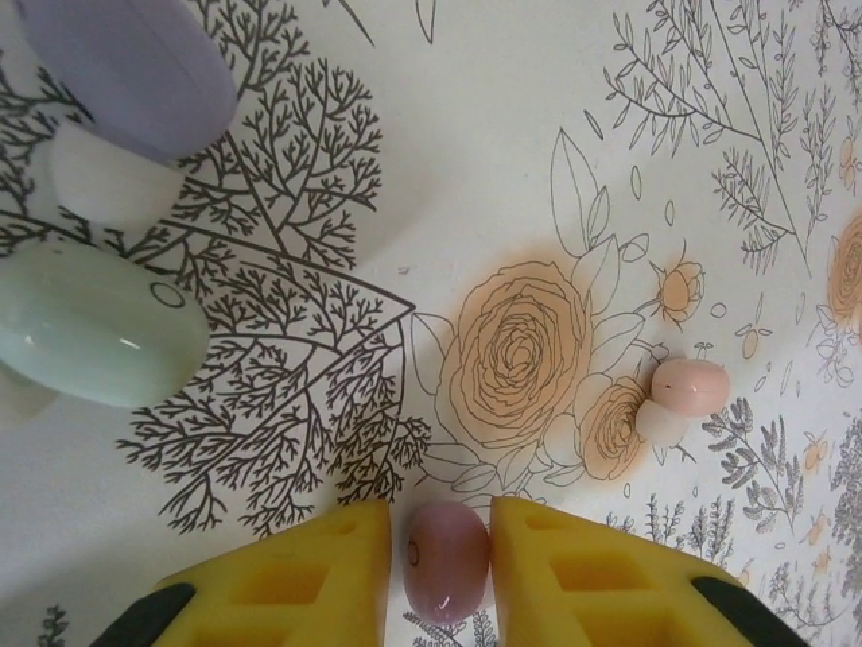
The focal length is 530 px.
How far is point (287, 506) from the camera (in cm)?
8.3
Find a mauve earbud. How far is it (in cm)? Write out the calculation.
Position in the image: (443, 564)
Edges: (407, 559), (487, 568)
Span in the image = sqrt((487 - 407)**2 + (568 - 559)**2) = 81 px
Physical span ~ 1.4 cm
Depth = focal length * physical span / span in the image = 530 * 1.4 / 81 = 9.2 cm
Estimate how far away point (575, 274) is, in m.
0.11
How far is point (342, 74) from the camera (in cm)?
7.5
